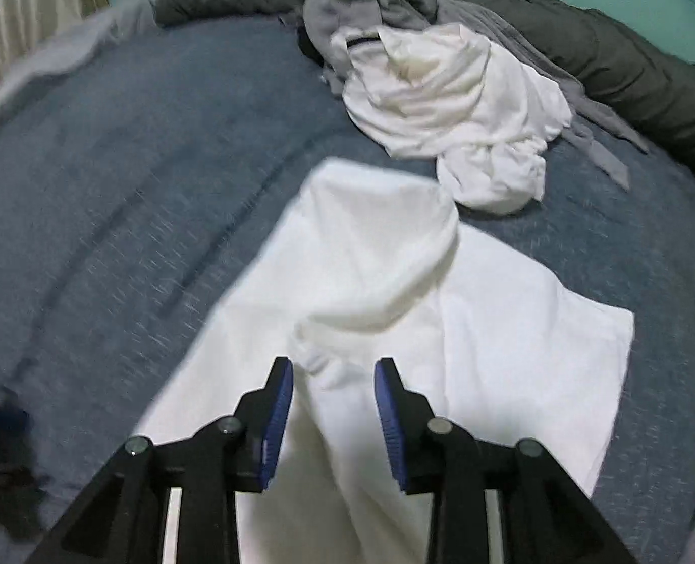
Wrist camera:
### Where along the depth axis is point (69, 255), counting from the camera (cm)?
about 18.9 centimetres

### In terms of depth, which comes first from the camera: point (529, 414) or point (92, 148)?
point (529, 414)

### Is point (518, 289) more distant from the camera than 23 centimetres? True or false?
false

